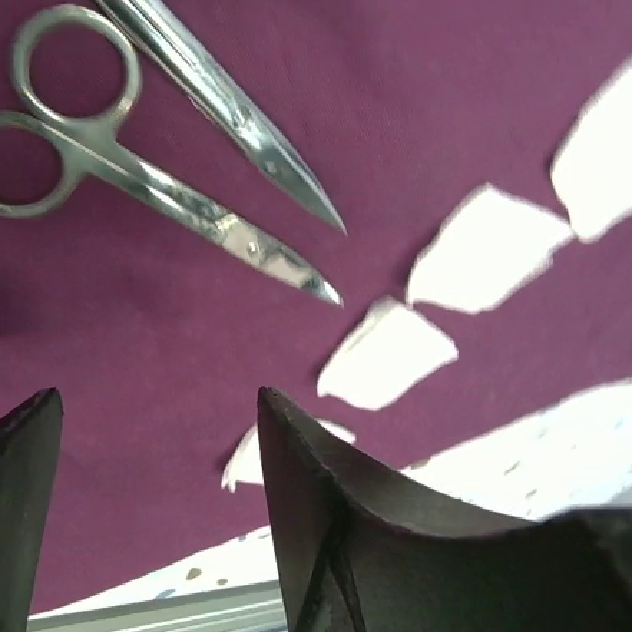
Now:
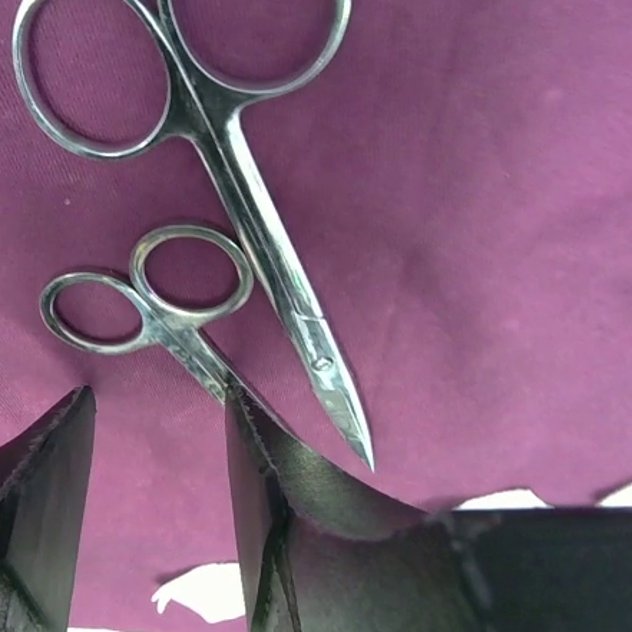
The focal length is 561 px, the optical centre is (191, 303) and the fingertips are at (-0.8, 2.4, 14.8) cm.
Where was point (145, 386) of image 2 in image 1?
[98, 235]
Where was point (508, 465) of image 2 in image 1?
[457, 165]
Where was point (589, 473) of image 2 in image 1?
[530, 142]
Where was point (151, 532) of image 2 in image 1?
[184, 405]
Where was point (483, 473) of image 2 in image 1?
[442, 187]
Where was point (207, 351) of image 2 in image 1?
[141, 166]
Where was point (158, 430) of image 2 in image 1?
[135, 283]
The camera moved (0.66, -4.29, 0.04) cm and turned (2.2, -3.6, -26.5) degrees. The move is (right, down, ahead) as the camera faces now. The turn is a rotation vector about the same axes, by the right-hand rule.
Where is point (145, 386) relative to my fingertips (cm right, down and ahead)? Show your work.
Match in image 1: (98, 235)
Lens distortion: small
Corrected for the turn = (98, 235) rotated by (-2.2, 3.6, 26.5) degrees = (168, 230)
Parallax in y = 230 - 386 = -156 px
Pixels from centre = 230 - 303 = -73 px
Depth = (focal length * move down - pixels from centre * move ahead) / parallax = (561 * (-4.29) - (-73) * 0.04) / (-156) = (-2406.69 - (-2.92)) / (-156) = -2403.77 / (-156) = 15.4 cm
Right of the camera = (x - centre x) * depth / focal length = (145 - 191) * 15.4 / 561 = -1.3 cm
Down from the camera = (y - centre y) * depth / focal length = (386 - 303) * 15.4 / 561 = 2.3 cm
Offset = (right, down, depth) - fingertips = (-1.3, 2.3, 15.4) - (-0.8, 2.4, 14.8) = (-0.5, -0.1, 0.6) cm
Between the fingers? maybe
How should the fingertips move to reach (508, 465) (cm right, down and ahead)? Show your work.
Match in image 1: (457, 165)
Lens distortion: small
Corrected for the turn = (457, 165) rotated by (-2.2, 3.6, 26.5) degrees = (529, 327)
Parallax in y = 327 - 465 = -138 px
Pixels from centre = 327 - 303 = 24 px
Depth = (focal length * move down - pixels from centre * move ahead) / parallax = (561 * (-4.29) - 24 * 0.04) / (-138) = (-2406.69 - 0.96) / (-138) = -2407.65 / (-138) = 17.4 cm
Right of the camera = (x - centre x) * depth / focal length = (508 - 191) * 17.4 / 561 = 9.8 cm
Down from the camera = (y - centre y) * depth / focal length = (465 - 303) * 17.4 / 561 = 5.0 cm
Offset = (right, down, depth) - fingertips = (9.8, 5.0, 17.4) - (-0.8, 2.4, 14.8) = (10.6, 2.6, 2.6) cm
Between the fingers? no
